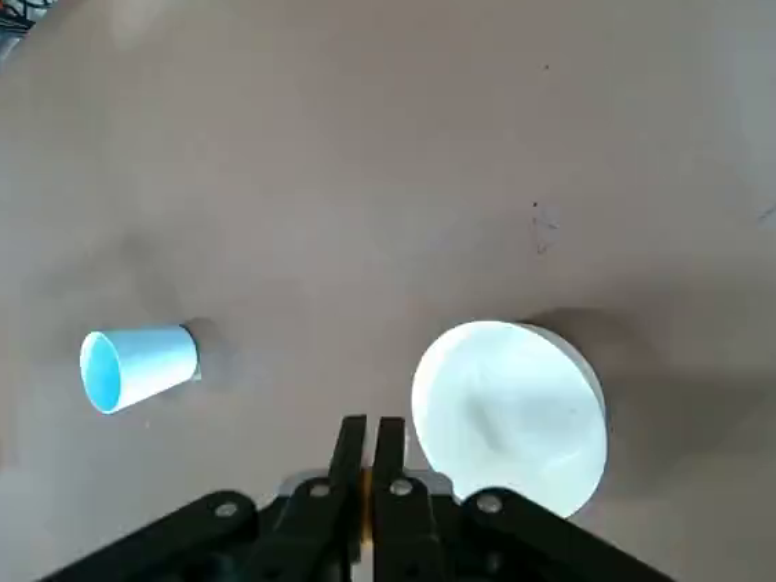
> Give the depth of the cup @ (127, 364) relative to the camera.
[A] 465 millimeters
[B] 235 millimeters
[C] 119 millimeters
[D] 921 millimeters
[A]
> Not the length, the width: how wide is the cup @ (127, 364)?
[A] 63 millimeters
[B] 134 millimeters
[A]
